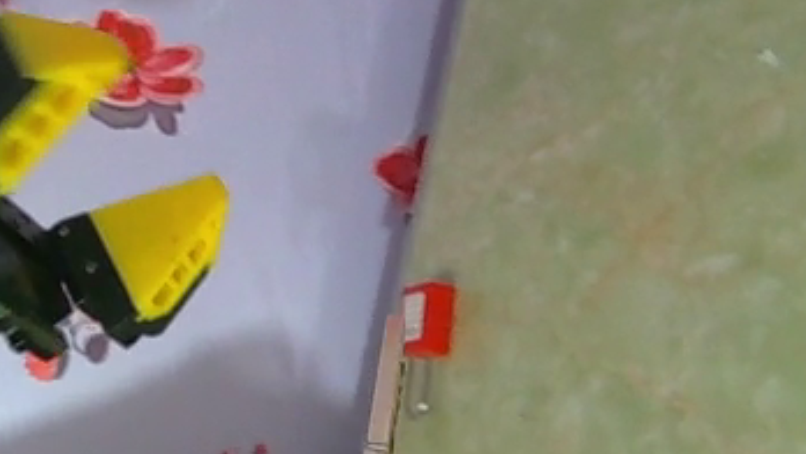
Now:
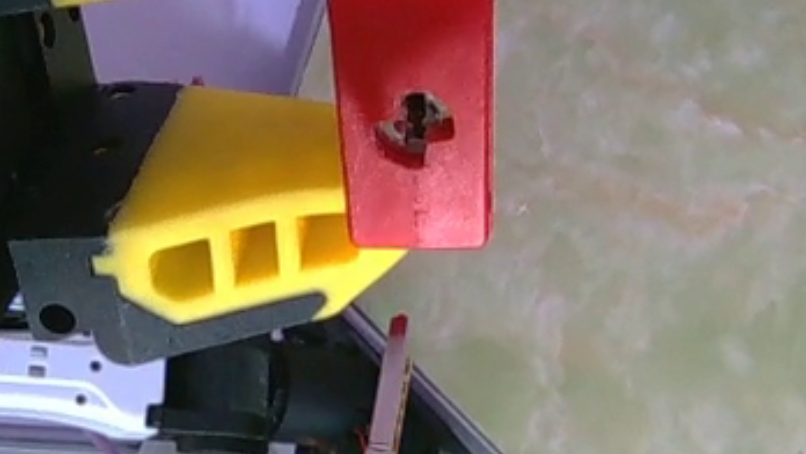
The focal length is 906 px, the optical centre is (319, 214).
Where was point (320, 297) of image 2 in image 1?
moved
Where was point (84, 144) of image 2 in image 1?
moved
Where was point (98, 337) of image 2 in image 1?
moved
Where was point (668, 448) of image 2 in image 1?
out of view
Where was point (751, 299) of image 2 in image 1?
out of view
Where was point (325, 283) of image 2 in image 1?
moved
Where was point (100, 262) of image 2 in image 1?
moved
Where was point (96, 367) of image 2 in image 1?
out of view
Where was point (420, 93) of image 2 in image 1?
moved
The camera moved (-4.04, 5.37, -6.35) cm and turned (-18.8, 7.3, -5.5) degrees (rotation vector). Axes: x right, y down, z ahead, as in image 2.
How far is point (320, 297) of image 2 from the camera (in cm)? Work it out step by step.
In image 1: it moved, so can't triangulate
Estimated depth ≈ 15.2 cm
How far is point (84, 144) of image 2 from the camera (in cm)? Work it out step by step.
In image 1: it moved, so can't triangulate
Estimated depth ≈ 16.2 cm
